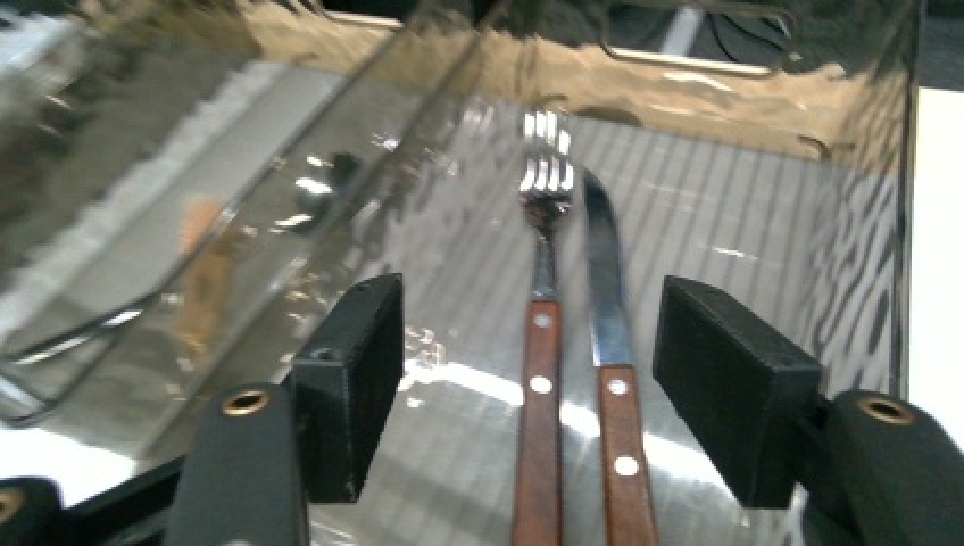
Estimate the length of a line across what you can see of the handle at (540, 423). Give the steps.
True size ≈ 1.3 cm
Opposite edges: (521, 423), (558, 423)
Size in the image = 558 - 521 = 37 px
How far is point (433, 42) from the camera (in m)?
0.235
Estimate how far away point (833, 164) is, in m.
0.227
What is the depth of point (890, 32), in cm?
19.5
